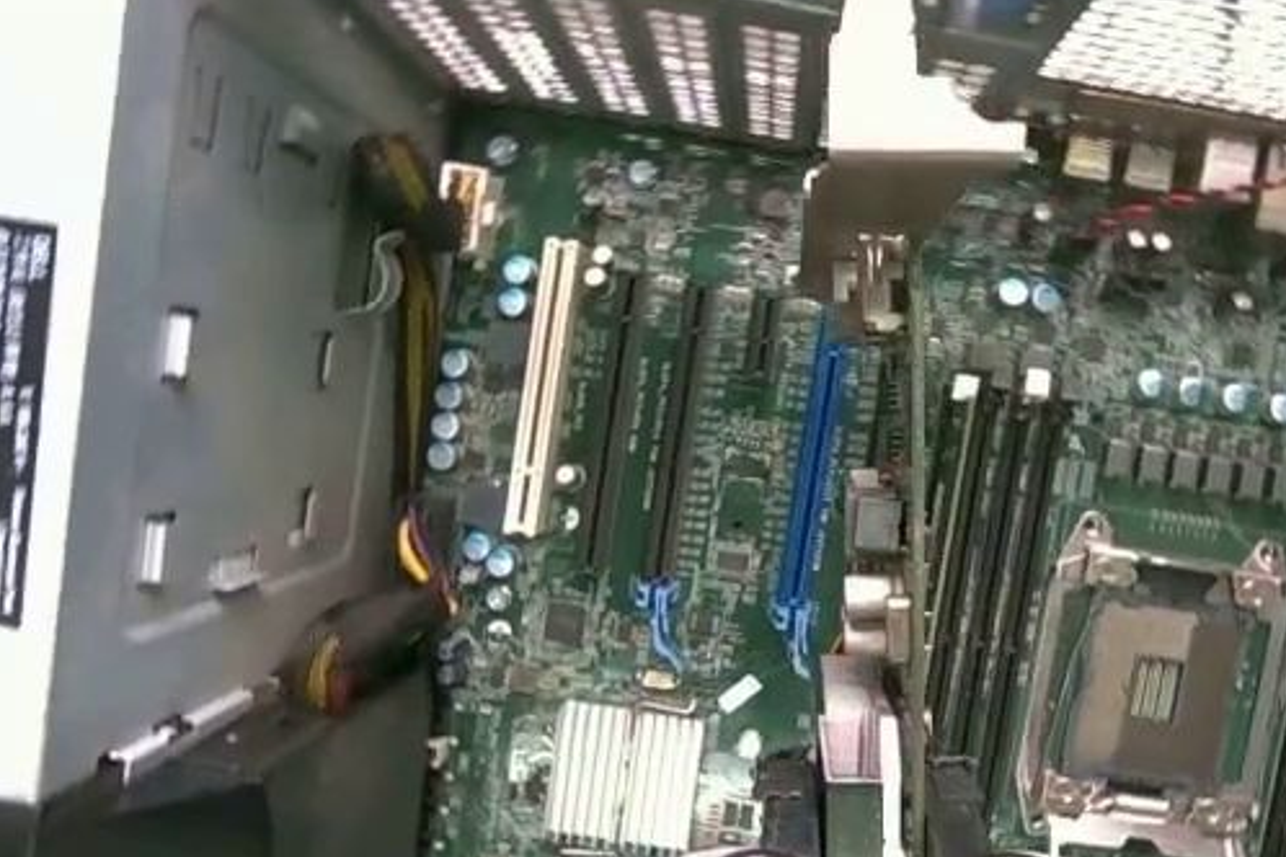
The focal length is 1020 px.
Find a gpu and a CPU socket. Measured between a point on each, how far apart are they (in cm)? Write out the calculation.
Gpu: at (853, 791), depth ≈ 13.2 cm
CPU socket: at (1150, 703), depth ≈ 31.5 cm
Offset across the image ≈ 10.6 cm
Depth offset = 31.5 - 13.2 = 18.3 cm
Straight-line distance = sqrt(offset across the image^2 + depth offset^2) = sqrt(10.6^2 + 18.3^2) = 21.1 cm
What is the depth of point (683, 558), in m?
0.31
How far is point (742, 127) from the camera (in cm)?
28.4
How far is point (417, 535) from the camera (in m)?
0.27
